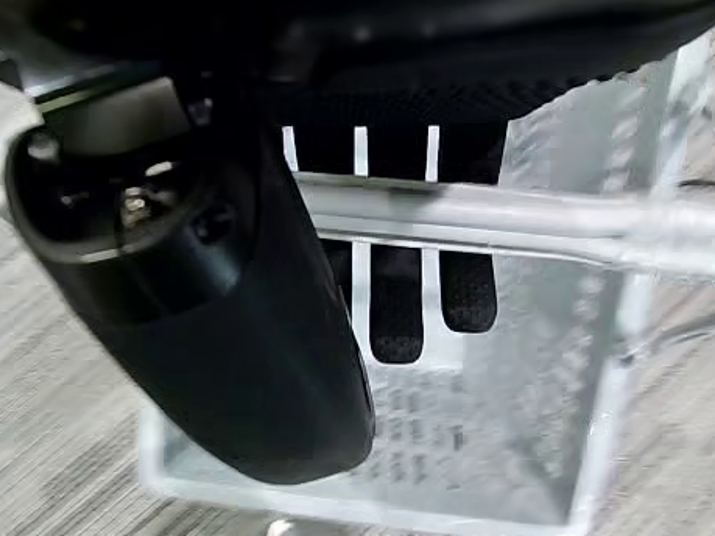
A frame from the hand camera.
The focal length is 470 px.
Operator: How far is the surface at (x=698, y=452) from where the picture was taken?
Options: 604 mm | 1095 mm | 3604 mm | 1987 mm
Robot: 604 mm
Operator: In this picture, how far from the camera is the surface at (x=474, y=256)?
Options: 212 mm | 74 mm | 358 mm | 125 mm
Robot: 125 mm
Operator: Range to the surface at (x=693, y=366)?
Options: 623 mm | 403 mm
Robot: 623 mm
